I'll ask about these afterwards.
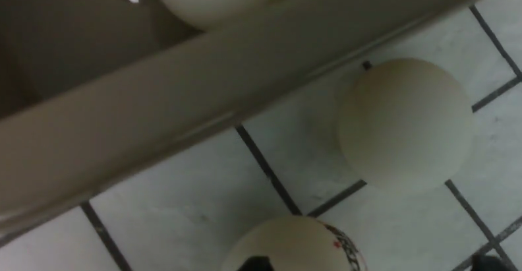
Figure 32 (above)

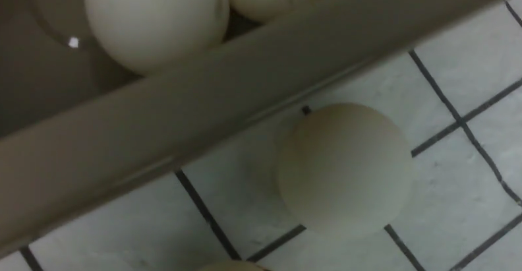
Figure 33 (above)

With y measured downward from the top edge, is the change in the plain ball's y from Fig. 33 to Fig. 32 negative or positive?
negative
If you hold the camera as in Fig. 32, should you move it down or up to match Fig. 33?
up
